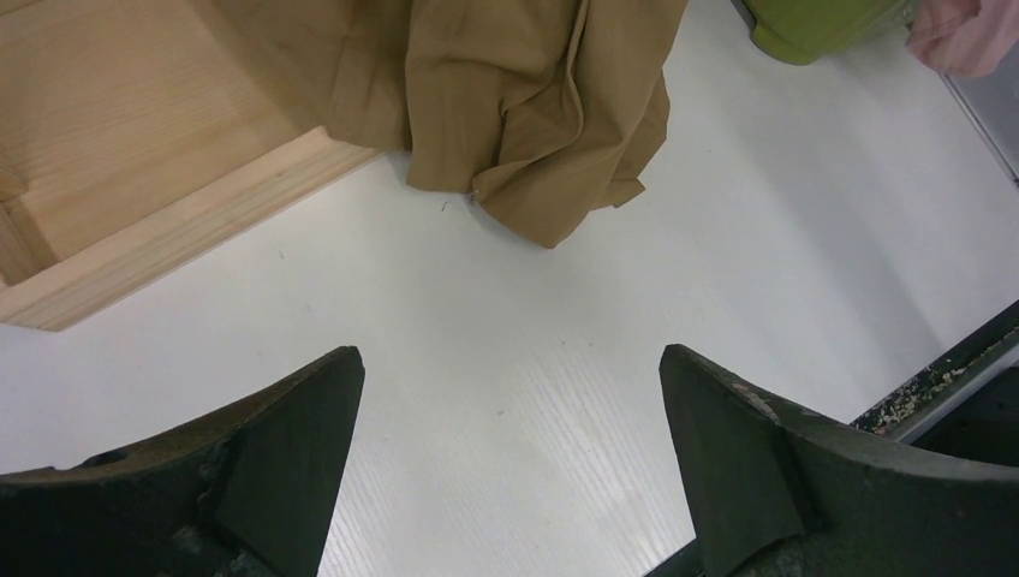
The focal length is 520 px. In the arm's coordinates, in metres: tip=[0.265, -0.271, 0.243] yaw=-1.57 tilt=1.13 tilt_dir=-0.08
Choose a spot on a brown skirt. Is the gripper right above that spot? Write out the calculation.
Brown skirt: pixel (530, 108)
Going straight down, the gripper lands at: (463, 393)
Gap right in the image ≈ 0.046 m
Gap up in the image ≈ 0.212 m
Image right, in the arm's axes = (cos(yaw), sin(yaw)) = (cos(-1.57), sin(-1.57)) = (0.001, -1.000)
Image up, in the arm's axes = (-sin(yaw), cos(yaw)) = (1.000, 0.001)
Move = gap right * image right + gap up * image up = 0.046 * (0.001, -1.000) + 0.212 * (1.000, 0.001) = (0.212, -0.046) m
Goal = tip + move = (0.265, -0.271) + (0.212, -0.046) = (0.477, -0.317) m
Length of the move = sqrt(0.212^2 + (-0.046)^2) = 0.217 m
Lined up (within 0.02 m)? 0.217 >= 0.02, so no
